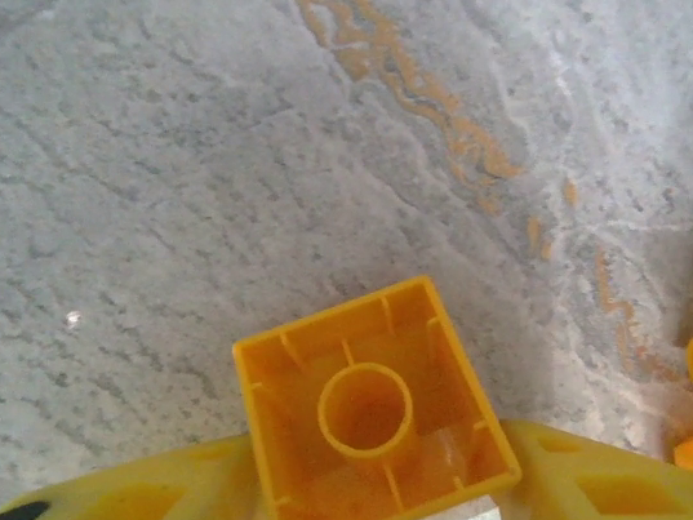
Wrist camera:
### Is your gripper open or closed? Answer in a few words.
Closed around an object

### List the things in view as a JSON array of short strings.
["orange-yellow toy brick", "yellow gripper fingers", "grey marbled surface", "orange objects at the right edge"]

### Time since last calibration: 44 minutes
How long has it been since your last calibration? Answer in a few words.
44 minutes

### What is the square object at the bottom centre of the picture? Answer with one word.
Brick

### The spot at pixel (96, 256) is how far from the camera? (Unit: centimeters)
8.1 cm.

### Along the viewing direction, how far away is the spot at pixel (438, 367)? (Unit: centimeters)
8.2 cm.

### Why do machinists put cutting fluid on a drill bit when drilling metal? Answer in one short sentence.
It cools and lubricates the bit so that it cuts better and lasts longer.

